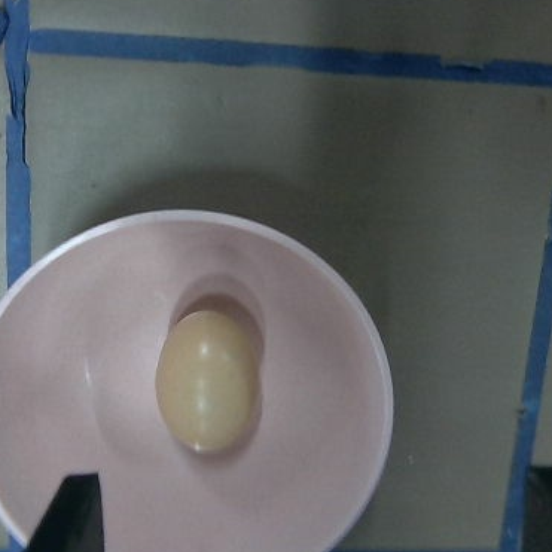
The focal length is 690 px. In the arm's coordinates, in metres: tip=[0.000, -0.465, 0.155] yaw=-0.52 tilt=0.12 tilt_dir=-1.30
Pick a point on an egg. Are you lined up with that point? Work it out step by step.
Egg: pixel (209, 365)
Spot straight below the gripper: (257, 312)
Offset right in the picture ≈ -0.021 m
Offset up in the picture ≈ -0.013 m
Picture right, in the arm's axes = (cos(yaw), sin(yaw)) = (cos(-0.52), sin(-0.52)) = (0.868, -0.497)
Picture up, in the arm's axes = (-sin(yaw), cos(yaw)) = (0.497, 0.868)
Move = offset right · picture right + offset up · picture up = -0.021 · (0.868, -0.497) + (-0.013) · (0.497, 0.868) = (-0.025, -0.001) m
Goal = tip + move = (0.000, -0.465) + (-0.025, -0.001) = (-0.025, -0.466) m
Length of the move = √((-0.025)² + (-0.001)²) = 0.025 m
Lined up (within 0.02 m)? 0.025 ≥ 0.02, so no
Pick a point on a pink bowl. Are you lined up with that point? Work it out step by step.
Pink bowl: pixel (60, 399)
Spot straight below the gripper: (257, 312)
Offset right in the picture ≈ -0.083 m
Offset up in the picture ≈ -0.030 m
Picture right, in the arm's axes = (cos(yaw), sin(yaw)) = (cos(-0.52), sin(-0.52)) = (0.868, -0.497)
Picture up, in the arm's axes = (-sin(yaw), cos(yaw)) = (0.497, 0.868)
Move = offset right · picture right + offset up · picture up = -0.083 · (0.868, -0.497) + (-0.030) · (0.497, 0.868) = (-0.087, 0.015) m
Goal = tip + move = (0.000, -0.465) + (-0.087, 0.015) = (-0.087, -0.450) m
Length of the move = √((-0.087)² + 0.015²) = 0.088 m
Lined up (within 0.02 m)? 0.088 ≥ 0.02, so no
